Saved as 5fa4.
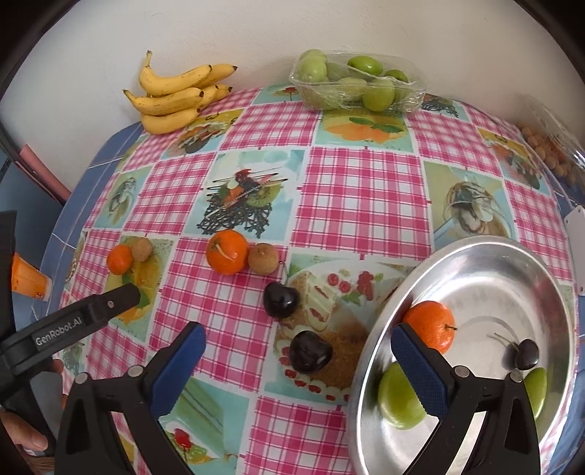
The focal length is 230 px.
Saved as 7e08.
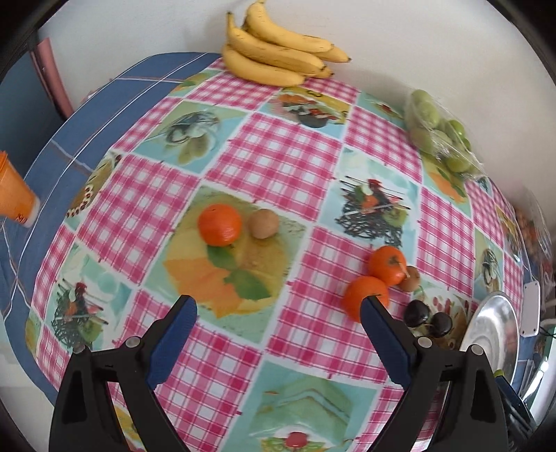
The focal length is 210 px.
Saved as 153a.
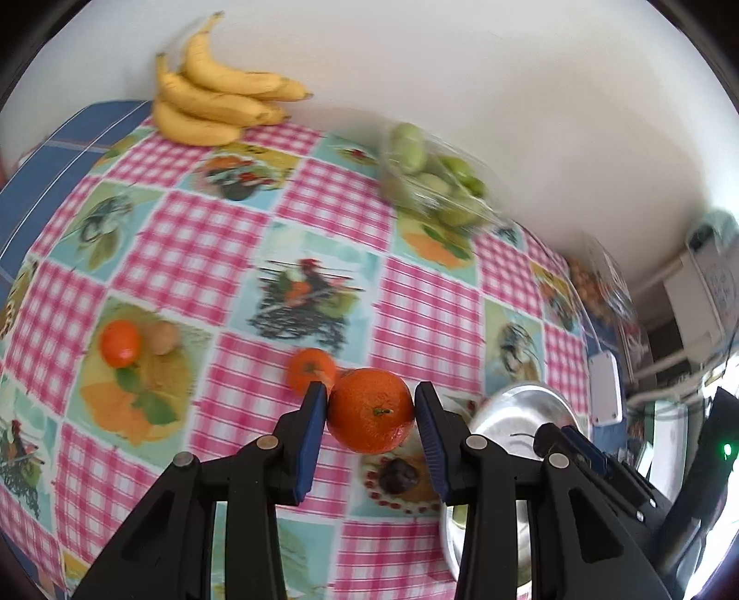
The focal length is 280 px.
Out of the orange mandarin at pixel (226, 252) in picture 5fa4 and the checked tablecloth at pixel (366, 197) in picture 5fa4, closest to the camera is the orange mandarin.
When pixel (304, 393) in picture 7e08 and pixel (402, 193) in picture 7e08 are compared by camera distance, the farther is pixel (402, 193) in picture 7e08.
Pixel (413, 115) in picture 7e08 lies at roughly 24.3cm from the camera.
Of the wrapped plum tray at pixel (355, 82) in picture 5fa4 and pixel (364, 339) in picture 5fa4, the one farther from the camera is the wrapped plum tray at pixel (355, 82) in picture 5fa4.
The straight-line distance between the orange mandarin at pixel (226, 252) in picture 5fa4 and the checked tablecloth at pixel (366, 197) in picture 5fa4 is 13.3cm.
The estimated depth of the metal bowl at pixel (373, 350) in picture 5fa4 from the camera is 12.0cm.
